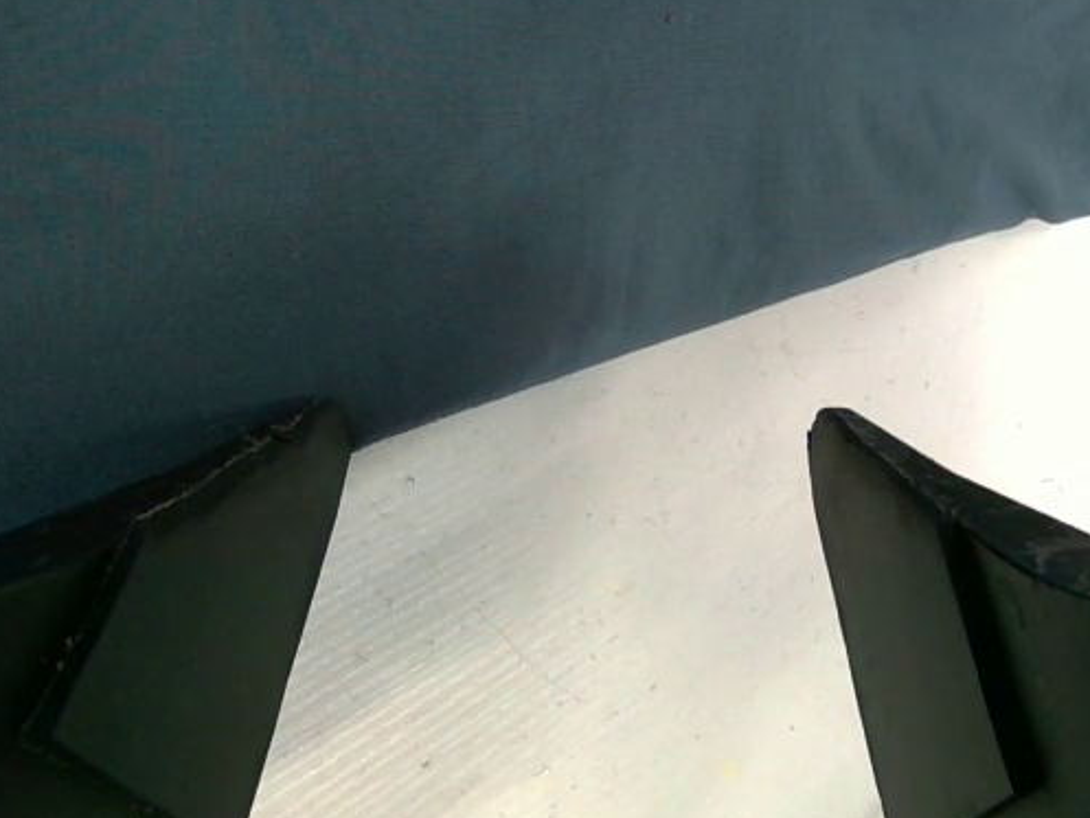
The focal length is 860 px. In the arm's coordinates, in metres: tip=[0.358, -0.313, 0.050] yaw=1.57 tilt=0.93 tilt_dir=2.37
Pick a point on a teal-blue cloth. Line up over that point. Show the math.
Teal-blue cloth: at (402, 106)
Where the gripper would land: (478, 385)
Error right in the picture ~ -0.014 m
Error up in the picture ~ 0.053 m
Picture right, in the arm's axes = (cos(yaw), sin(yaw)) = (cos(1.57), sin(1.57)) = (0.001, 1.000)
Picture up, in the arm's axes = (-sin(yaw), cos(yaw)) = (-1.000, 0.001)
Move = error right * picture right + error up * picture up = -0.014 * (0.001, 1.000) + 0.053 * (-1.000, 0.001) = (-0.053, -0.014) m
Goal = tip + move = (0.358, -0.313) + (-0.053, -0.014) = (0.305, -0.327) m
Distance to move = sqrt((-0.053)**2 + (-0.014)**2) = 0.055 m
Lined up already (within 0.02 m)? 0.055 >= 0.02, so no
